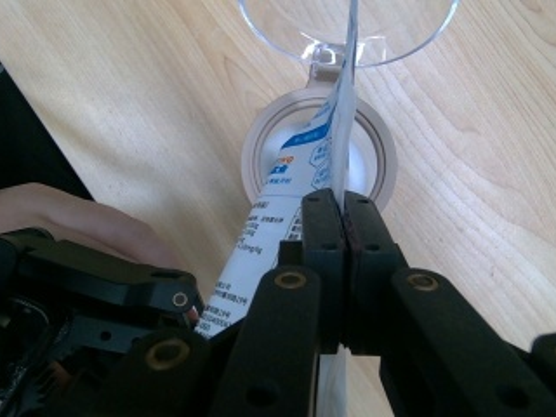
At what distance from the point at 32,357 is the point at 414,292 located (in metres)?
0.12

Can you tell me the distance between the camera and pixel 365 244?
0.268ft

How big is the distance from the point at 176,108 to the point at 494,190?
0.809 ft

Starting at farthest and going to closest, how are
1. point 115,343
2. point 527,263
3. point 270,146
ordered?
point 527,263
point 270,146
point 115,343

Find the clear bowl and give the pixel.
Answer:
(388, 28)

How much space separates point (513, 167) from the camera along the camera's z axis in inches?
10.80

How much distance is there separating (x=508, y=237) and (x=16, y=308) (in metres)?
0.30

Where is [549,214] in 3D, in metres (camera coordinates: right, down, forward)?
(0.208, 0.005, 0.273)

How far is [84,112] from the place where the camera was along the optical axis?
28.8 cm

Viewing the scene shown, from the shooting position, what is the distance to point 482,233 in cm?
27.5

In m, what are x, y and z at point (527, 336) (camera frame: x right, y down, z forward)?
(0.189, 0.097, 0.272)

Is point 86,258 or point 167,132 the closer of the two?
point 86,258

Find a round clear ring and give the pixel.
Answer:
(261, 143)

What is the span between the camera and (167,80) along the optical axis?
286mm

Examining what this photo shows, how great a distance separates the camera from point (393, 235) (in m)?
0.28

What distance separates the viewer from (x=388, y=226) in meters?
0.28

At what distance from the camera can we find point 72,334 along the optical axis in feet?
0.42

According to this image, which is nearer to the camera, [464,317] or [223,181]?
[464,317]

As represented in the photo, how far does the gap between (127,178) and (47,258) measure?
0.561 feet
